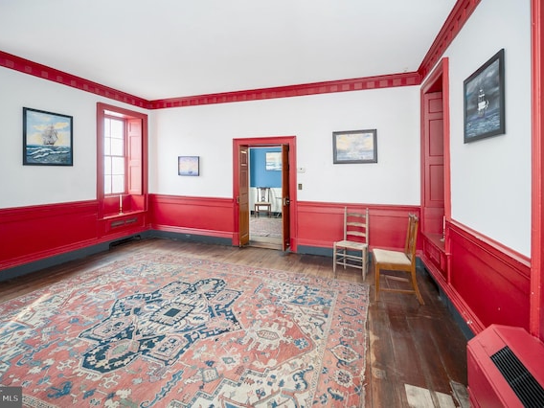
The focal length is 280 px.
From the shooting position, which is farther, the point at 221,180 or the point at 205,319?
the point at 221,180

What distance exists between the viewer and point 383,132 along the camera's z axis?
509 cm

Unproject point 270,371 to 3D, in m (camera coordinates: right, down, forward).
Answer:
(-0.02, 1.33, 2.23)

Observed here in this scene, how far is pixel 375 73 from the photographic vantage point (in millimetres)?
4939

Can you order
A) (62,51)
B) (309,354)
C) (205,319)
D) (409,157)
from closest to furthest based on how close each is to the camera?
1. (309,354)
2. (205,319)
3. (62,51)
4. (409,157)

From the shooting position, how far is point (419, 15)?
10.6 ft

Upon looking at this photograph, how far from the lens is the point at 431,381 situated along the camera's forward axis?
7.05 ft

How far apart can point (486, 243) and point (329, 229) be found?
3.22 m

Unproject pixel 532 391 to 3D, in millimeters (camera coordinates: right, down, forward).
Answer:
(1143, 825, 1271)

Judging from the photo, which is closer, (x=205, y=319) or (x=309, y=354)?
(x=309, y=354)

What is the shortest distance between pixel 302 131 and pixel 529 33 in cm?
397

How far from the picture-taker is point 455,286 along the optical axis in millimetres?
3167

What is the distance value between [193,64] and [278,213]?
6.58 m

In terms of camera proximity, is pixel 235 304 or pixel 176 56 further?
pixel 176 56

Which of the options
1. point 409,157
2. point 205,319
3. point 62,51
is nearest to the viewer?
point 205,319

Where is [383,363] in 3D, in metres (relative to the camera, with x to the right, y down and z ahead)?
(0.93, 1.33, 2.36)

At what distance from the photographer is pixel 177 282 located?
4070mm

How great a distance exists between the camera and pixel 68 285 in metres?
3.86

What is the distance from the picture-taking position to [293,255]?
5621 millimetres

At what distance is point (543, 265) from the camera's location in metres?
1.63

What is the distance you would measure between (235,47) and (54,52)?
8.81 feet

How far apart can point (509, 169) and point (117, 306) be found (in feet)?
13.2

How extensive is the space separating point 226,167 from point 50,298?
391 cm
